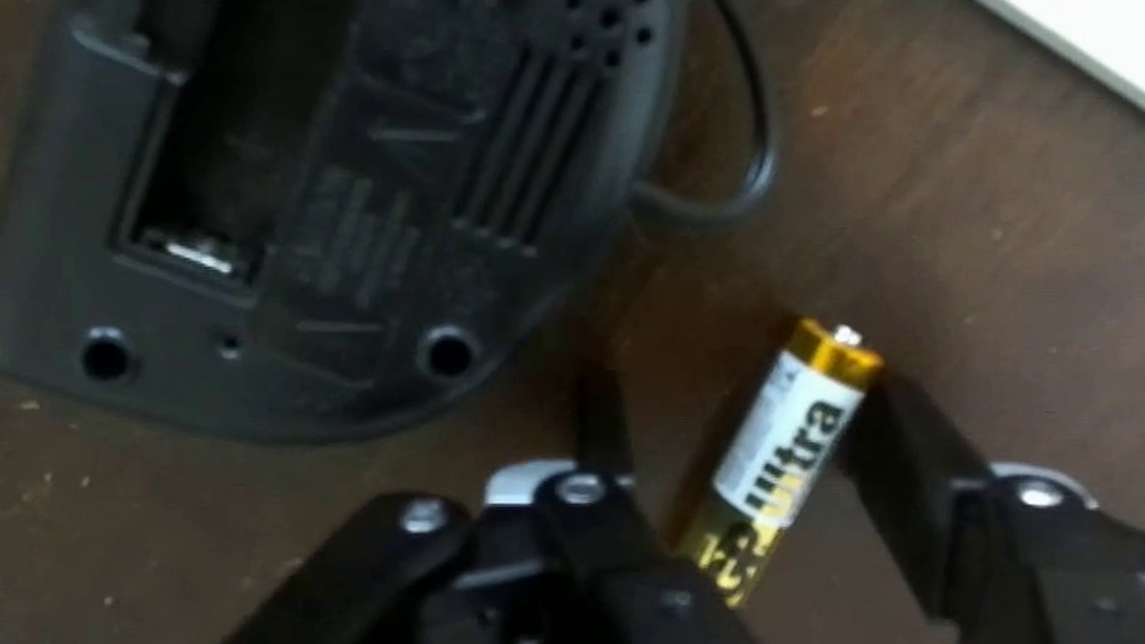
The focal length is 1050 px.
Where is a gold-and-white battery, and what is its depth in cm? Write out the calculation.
Pixel: (777, 440)
Edge pixels: (736, 436), (814, 480)
Span in the image = √((814 − 736)² + (480 − 436)²) = 90 px
True span ≈ 1.4 cm
Distance from the camera = focal length × true span / span in the image = 1050 × 1.4 / 90 = 16.3 cm
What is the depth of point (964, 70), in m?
0.158
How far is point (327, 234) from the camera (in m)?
0.122
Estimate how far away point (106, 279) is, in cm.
12.2
